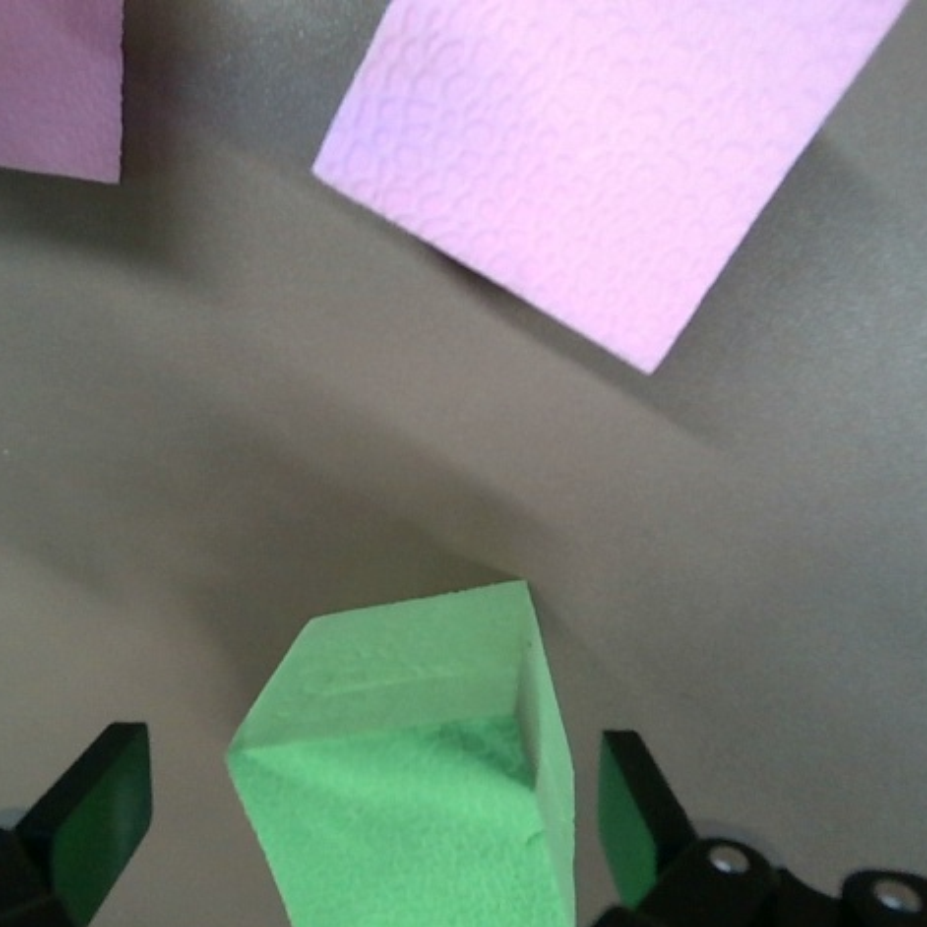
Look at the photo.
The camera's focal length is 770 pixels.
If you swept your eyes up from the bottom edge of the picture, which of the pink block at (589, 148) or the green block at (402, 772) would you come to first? the green block
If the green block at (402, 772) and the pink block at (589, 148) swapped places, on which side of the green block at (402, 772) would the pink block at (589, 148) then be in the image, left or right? left
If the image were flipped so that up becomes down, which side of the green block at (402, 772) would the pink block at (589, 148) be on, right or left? right
